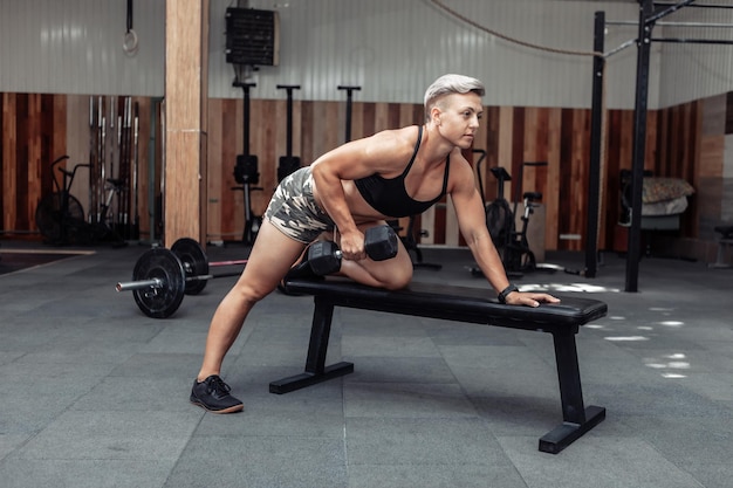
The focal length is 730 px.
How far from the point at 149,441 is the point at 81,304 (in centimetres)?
257

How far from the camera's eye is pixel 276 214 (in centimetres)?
239

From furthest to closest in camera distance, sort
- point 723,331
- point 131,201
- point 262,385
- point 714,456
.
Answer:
point 131,201 → point 723,331 → point 262,385 → point 714,456

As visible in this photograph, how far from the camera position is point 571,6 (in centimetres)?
952

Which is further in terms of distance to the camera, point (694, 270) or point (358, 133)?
point (358, 133)

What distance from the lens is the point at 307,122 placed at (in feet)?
30.8

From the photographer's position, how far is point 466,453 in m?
2.01

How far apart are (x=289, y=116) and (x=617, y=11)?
4667 mm

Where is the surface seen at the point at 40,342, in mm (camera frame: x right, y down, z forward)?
(-1469, 443, 3309)

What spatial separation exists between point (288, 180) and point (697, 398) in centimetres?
164

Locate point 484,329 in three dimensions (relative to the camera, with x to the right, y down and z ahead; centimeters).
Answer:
(62, 45, 385)

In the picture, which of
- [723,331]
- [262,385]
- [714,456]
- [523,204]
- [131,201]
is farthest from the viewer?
[131,201]

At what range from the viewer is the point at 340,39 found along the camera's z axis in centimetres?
938

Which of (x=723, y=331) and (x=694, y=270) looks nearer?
(x=723, y=331)

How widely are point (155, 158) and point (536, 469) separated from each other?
805cm

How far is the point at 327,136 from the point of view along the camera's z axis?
9414 millimetres

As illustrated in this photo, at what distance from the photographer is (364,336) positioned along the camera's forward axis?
11.9 feet

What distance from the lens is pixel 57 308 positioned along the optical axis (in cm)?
422

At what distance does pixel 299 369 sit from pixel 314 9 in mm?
7328

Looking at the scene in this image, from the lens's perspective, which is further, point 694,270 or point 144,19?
point 144,19

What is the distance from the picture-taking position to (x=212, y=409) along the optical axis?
2316mm

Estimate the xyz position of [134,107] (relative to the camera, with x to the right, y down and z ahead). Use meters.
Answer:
(-2.90, -1.71, 9.18)

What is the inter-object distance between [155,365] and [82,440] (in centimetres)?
89
